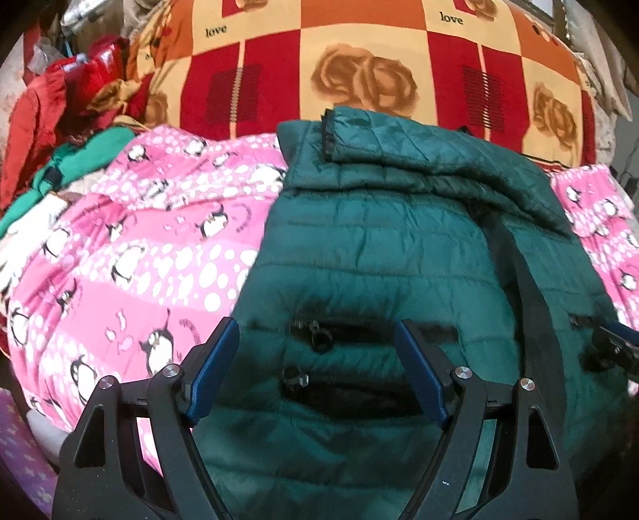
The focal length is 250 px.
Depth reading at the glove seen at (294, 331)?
The camera can't see the glove from here.

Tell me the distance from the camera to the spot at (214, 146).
38.0 cm

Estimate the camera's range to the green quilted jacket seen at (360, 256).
18.2 cm

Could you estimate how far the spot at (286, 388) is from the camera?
12.4 cm

